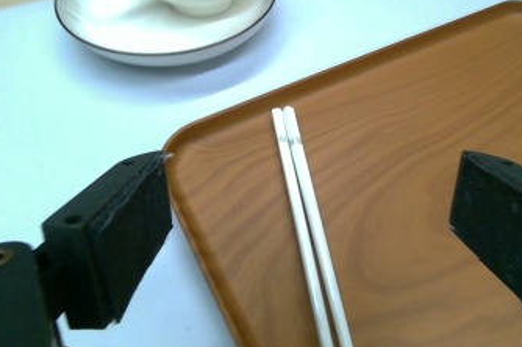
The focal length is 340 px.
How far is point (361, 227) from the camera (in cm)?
19.5
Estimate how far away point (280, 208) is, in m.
0.20
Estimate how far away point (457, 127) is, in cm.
24.0
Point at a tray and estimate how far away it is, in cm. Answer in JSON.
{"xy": [497, 85], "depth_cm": 26.8}
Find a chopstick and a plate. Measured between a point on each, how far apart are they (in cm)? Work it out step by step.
Chopstick: at (297, 161), depth ≈ 21.3 cm
Plate: at (116, 17), depth ≈ 29.5 cm
Gap across the image ≈ 20.2 cm
Depth gap = 29.5 - 21.3 = 8.2 cm
Straight-line distance = √(gap across the image² + depth gap²) = √(20.2² + 8.2²) = 21.8 cm
